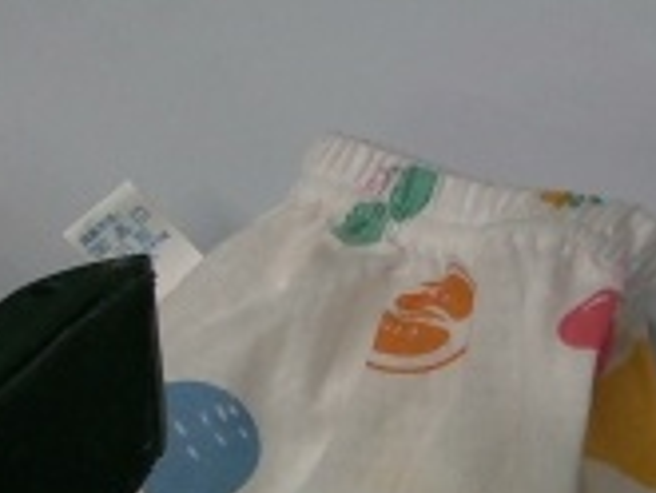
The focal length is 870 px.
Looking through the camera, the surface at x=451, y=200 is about 193 millimeters away.
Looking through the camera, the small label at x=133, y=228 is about 233 millimeters away.
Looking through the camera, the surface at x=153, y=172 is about 284 millimeters away.
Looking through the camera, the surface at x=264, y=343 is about 187 millimeters away.
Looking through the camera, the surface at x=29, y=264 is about 279 millimeters away.
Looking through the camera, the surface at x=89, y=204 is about 287 millimeters away.
